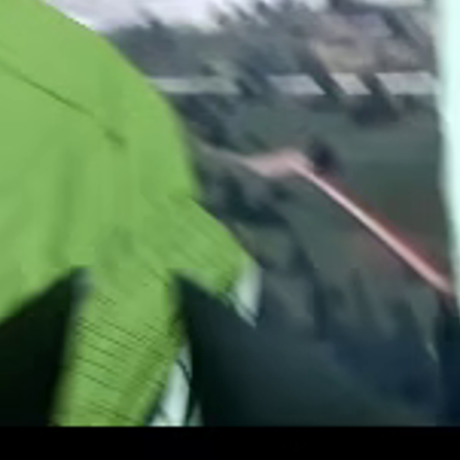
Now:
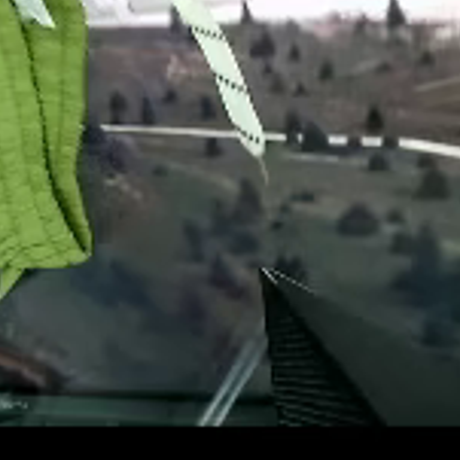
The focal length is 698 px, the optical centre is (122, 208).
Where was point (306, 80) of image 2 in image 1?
moved
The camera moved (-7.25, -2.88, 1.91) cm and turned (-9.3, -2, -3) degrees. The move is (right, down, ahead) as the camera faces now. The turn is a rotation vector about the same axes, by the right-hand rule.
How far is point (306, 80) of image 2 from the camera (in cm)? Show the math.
In image 1: it moved, so can't triangulate
Depth by eye ≈ 27.5 cm
